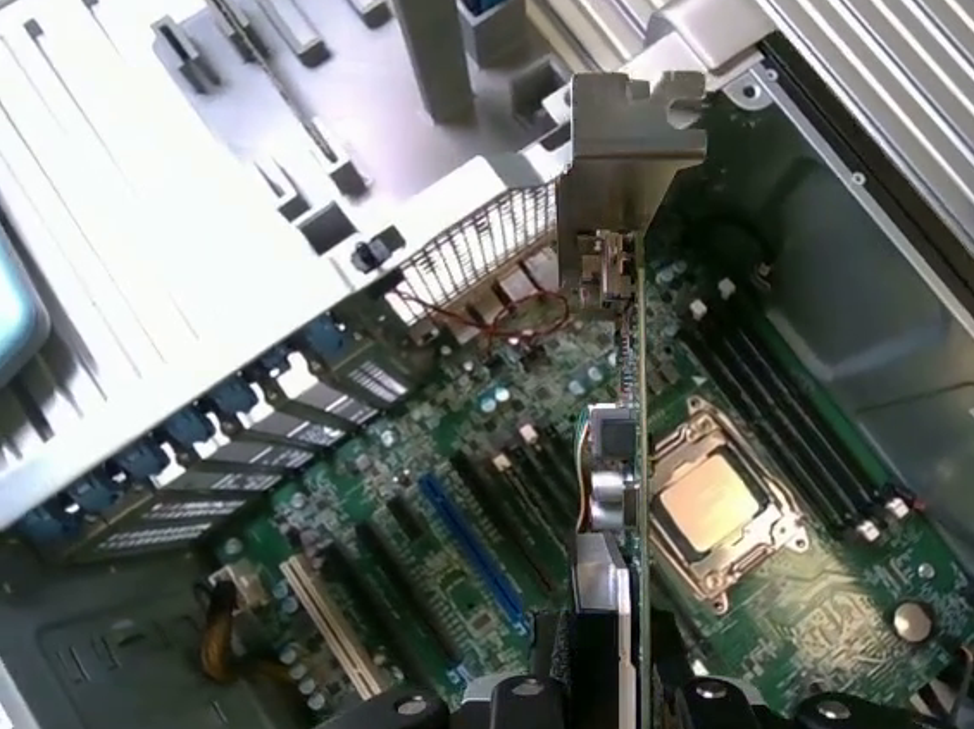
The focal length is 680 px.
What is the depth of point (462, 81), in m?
0.401
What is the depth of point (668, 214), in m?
0.397
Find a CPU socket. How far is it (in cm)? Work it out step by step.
Location: (724, 512)
Edge pixels: (660, 441), (758, 564)
Size in the image = √((758 - 660)² + (564 - 441)²) = 157 px
Real size ≈ 8.3 cm
Distance from the camera = focal length × real size / size in the image = 680 × 8.3 / 157 = 35.9 cm
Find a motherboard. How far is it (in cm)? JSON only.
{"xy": [405, 559], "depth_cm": 36.4}
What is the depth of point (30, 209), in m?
0.419
